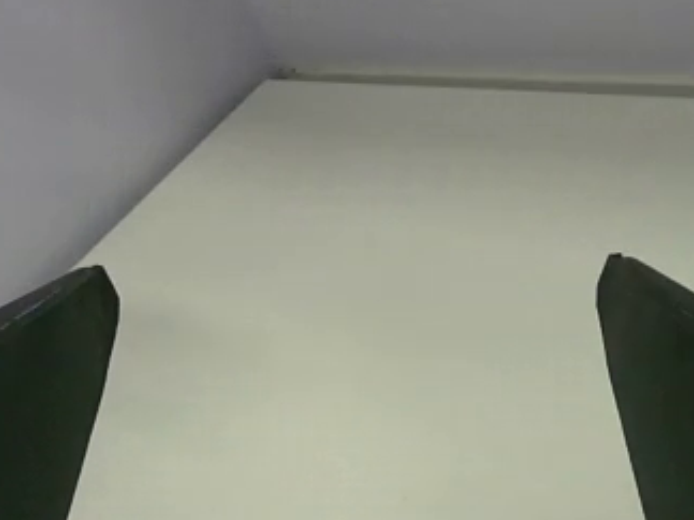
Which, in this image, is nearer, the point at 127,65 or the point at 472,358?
the point at 472,358

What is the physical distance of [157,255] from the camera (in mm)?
898

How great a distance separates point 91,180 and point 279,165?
221 mm

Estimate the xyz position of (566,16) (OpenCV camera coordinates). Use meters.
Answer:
(0.211, -0.234, 0.785)

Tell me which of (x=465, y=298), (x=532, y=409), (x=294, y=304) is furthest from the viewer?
(x=294, y=304)

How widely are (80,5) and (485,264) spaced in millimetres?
547

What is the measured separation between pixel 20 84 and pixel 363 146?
0.367 metres

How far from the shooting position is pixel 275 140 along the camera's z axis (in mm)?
973

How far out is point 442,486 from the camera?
557 millimetres

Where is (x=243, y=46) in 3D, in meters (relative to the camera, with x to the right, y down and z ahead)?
(-0.135, -0.279, 1.089)

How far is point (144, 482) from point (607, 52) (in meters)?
0.559

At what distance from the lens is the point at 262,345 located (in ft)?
2.390

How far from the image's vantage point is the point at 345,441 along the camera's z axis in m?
0.617

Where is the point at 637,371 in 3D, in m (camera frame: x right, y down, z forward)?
(0.044, 0.017, 0.130)

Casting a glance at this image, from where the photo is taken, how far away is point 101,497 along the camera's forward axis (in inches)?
26.75

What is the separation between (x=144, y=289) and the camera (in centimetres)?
86.0

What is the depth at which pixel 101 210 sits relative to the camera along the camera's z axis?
0.986 m

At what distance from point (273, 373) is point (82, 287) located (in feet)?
1.862

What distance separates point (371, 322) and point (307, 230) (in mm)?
161

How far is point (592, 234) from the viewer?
0.657 m

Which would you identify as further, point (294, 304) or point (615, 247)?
point (294, 304)

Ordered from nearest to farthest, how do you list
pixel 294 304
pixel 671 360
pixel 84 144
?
1. pixel 671 360
2. pixel 294 304
3. pixel 84 144

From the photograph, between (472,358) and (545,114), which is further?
(545,114)
